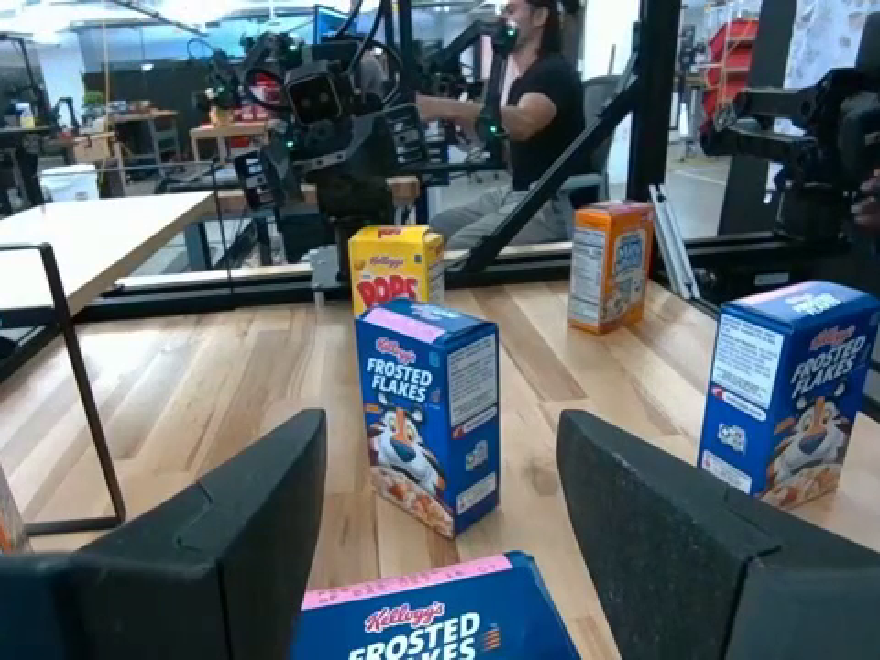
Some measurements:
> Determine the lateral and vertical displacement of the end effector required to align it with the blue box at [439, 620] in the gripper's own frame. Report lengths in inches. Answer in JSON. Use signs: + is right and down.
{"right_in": 0.0, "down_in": 2.1}
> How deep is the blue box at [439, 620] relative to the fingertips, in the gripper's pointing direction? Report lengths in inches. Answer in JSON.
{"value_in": 0.3}
